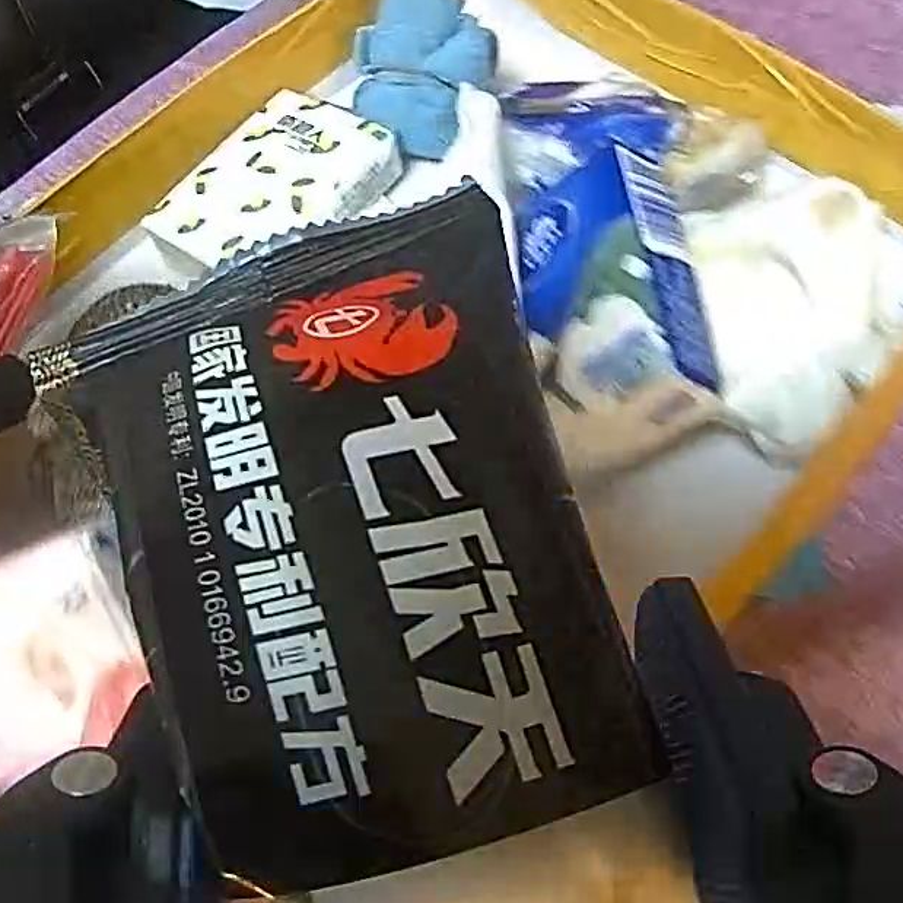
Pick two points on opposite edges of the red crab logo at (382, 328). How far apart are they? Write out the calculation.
Real size: about 2.3 cm
Opposite edges: (273, 354), (454, 312)
Size in the image = sqrt((454 - 273)^2 + (354 - 312)^2) = 186 px
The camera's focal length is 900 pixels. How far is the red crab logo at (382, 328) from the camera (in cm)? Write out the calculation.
Depth = focal length * real size / size in the image = 900 * 2.3 / 186 = 11.1 cm
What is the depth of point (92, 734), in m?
0.185
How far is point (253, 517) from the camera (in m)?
0.097
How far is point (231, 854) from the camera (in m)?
0.078
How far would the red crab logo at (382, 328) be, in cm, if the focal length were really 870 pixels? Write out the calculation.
Depth = focal length * real size / size in the image = 870 * 2.3 / 186 = 10.8 cm
